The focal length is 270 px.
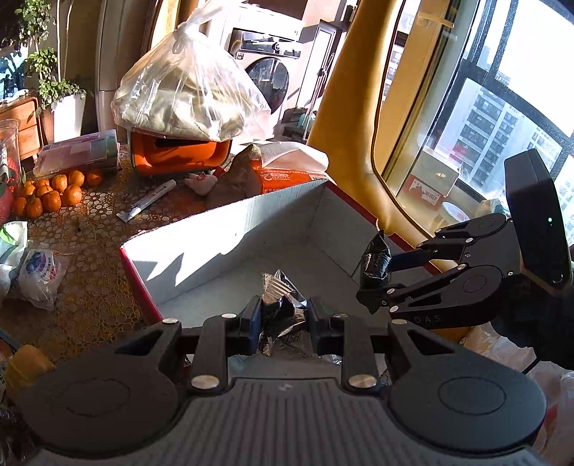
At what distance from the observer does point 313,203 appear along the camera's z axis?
1.254 ft

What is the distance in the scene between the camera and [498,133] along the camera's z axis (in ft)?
5.132

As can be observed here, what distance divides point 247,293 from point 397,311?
198mm

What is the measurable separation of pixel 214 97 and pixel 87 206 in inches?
11.07

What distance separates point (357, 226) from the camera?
351 millimetres

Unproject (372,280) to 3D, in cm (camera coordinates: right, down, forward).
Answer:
(7.9, 3.8, 23.0)

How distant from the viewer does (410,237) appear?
60.1 cm

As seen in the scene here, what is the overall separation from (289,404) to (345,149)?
619 millimetres

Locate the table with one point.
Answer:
(97, 287)

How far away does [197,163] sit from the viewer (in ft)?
1.554

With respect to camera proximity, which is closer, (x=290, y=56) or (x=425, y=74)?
(x=425, y=74)

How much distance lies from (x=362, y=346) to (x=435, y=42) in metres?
0.905

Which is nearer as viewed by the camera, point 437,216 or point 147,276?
point 147,276

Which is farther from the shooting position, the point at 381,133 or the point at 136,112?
the point at 381,133

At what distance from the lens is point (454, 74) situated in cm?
60.6

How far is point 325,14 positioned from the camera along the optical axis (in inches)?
63.48

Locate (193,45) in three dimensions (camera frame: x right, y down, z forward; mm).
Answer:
(-134, -286, 306)

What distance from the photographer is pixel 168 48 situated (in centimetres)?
30.3
